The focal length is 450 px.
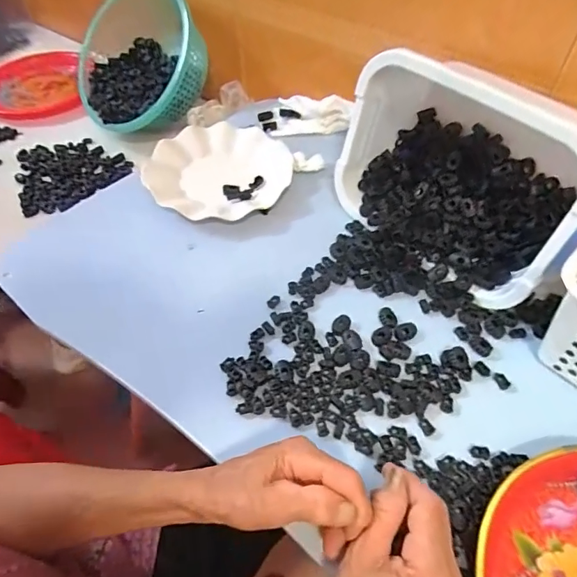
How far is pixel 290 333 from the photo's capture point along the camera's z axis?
45.7 centimetres

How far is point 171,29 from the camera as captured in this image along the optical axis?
32.25 inches

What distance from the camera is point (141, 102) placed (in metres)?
0.74

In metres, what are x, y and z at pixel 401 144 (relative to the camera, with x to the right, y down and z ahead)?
(0.143, -0.182, 0.570)

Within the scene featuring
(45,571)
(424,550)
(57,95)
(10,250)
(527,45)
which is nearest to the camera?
(424,550)

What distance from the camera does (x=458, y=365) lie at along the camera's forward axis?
42.6cm

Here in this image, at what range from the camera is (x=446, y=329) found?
46.3 cm

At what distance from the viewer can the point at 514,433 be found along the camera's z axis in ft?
1.29

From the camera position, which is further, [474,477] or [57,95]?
[57,95]

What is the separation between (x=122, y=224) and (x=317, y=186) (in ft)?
0.86

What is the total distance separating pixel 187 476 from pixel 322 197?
385mm

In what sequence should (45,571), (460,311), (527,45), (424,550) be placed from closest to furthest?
(424,550)
(45,571)
(460,311)
(527,45)

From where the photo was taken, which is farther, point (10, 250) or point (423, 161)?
point (10, 250)

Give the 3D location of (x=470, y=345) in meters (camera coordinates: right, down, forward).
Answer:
(0.179, 0.056, 0.450)

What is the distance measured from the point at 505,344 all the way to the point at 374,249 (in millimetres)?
167

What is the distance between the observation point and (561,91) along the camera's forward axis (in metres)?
0.46

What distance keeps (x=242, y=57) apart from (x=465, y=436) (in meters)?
0.75

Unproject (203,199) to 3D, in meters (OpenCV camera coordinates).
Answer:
(-0.109, -0.114, 0.573)

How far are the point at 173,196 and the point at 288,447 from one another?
1.242ft

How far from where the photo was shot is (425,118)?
56.7 cm

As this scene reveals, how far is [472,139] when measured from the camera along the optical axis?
520mm

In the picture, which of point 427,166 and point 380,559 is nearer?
point 380,559

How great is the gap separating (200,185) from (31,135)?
16.65 inches
